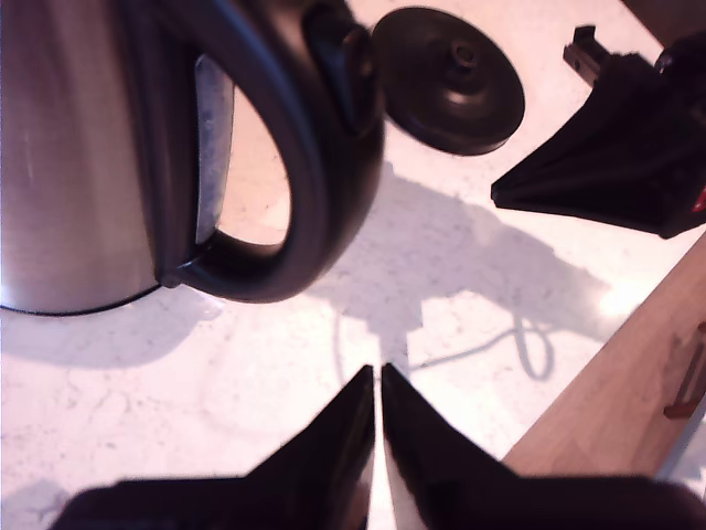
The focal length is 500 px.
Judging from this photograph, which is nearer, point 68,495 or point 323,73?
point 323,73

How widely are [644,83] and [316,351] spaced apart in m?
0.22

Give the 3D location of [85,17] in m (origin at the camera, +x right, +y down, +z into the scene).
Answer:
(-0.072, -0.067, 0.129)

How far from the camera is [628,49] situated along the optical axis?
0.59 m

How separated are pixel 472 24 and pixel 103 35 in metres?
0.44

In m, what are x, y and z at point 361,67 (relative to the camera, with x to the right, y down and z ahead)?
(-0.001, -0.055, 0.132)

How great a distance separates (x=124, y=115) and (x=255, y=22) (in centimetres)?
6.9

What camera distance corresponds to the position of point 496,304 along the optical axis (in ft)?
1.22

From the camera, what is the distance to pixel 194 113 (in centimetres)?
16.1

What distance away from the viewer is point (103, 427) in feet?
0.84

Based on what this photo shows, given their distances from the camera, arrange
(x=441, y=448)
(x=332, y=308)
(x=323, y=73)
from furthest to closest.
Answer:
(x=332, y=308)
(x=323, y=73)
(x=441, y=448)

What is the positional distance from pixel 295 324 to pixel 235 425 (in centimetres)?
6.9

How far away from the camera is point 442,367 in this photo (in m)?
0.34

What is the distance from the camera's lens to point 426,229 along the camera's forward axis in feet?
1.24

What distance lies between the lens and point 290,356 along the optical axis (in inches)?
11.90

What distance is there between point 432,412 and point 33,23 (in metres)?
0.13

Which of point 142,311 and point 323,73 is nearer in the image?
point 323,73

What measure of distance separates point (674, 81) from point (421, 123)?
0.645 feet

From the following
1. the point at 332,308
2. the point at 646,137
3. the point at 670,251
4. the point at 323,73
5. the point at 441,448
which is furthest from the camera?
the point at 670,251

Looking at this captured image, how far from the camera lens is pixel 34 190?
0.17m

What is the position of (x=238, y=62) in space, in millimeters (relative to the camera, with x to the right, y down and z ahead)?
(-31, -53, 124)

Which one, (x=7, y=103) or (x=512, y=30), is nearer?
(x=7, y=103)

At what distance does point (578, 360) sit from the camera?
377 millimetres
